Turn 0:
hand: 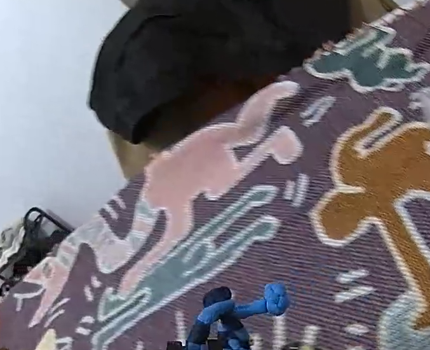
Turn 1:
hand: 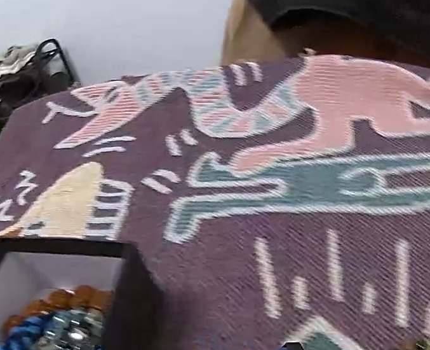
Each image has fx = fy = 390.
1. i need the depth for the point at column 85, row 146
~0.391 m
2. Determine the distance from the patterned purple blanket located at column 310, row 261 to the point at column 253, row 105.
~0.192 m
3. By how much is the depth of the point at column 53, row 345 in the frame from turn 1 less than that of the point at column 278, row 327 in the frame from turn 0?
0.058 m
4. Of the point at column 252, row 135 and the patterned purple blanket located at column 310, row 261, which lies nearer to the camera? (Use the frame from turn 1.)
The patterned purple blanket located at column 310, row 261
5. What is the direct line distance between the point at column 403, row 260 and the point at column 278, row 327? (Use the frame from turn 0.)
~0.093 m
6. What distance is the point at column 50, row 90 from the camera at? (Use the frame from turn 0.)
~1.603 m
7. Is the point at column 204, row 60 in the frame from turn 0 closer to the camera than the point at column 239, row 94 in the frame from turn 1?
No
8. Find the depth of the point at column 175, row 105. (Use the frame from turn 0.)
~0.608 m
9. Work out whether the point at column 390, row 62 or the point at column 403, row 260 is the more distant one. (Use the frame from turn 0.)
The point at column 390, row 62
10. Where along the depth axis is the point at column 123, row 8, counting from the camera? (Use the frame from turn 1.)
~1.591 m
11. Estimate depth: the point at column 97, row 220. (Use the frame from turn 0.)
~0.491 m
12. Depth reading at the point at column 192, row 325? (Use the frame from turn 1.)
~0.218 m
